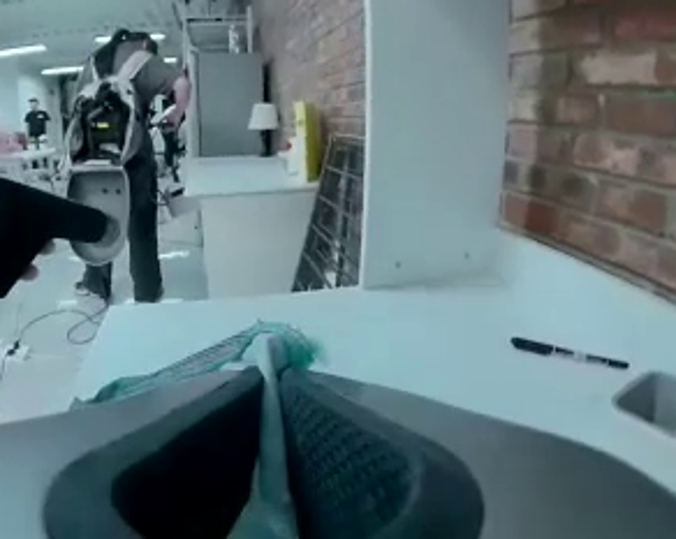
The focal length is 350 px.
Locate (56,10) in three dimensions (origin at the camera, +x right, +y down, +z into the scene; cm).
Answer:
(-305.2, -278.3, 238.0)

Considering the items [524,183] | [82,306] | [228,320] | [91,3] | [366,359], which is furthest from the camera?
[91,3]

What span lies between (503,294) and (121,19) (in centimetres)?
435.9

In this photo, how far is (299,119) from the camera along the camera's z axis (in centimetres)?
128.0

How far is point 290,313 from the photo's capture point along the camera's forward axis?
0.46 m

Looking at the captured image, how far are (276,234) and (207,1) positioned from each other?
3.41 metres

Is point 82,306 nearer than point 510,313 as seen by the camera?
No

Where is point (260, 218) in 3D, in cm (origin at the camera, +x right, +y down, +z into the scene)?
(-29.3, -19.1, 129.1)

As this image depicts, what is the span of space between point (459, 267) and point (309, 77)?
1345 mm

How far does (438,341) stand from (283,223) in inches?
39.04

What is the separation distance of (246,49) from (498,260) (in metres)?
2.83

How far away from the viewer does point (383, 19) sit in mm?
376

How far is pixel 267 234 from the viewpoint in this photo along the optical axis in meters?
1.32

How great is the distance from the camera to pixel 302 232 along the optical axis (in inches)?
53.14

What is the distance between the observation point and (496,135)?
1.655ft

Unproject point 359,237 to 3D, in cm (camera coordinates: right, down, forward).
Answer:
(7.8, -11.1, 121.5)

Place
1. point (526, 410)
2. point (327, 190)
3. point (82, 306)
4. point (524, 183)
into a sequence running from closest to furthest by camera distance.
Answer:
point (526, 410)
point (524, 183)
point (327, 190)
point (82, 306)

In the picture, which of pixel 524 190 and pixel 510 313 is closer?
pixel 510 313

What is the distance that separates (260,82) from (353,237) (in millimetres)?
1689

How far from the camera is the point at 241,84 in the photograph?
2.18 m

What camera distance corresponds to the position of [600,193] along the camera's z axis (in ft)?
1.46

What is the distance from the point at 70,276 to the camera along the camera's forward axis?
2010 mm

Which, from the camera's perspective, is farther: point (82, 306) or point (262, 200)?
point (82, 306)
